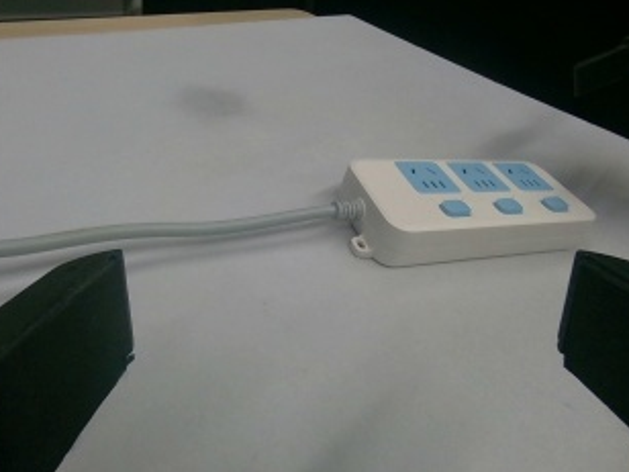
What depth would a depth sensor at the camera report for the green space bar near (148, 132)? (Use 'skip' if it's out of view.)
skip

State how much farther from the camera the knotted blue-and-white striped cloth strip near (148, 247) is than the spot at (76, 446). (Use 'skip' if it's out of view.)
skip

Could you work out the distance between the strip near (468, 209) and the spot at (468, 338)? (Use 'skip' if it's out of view.)
7.8 cm.

I'd like the distance from the camera to the spot at (31, 366).
5.9 cm.

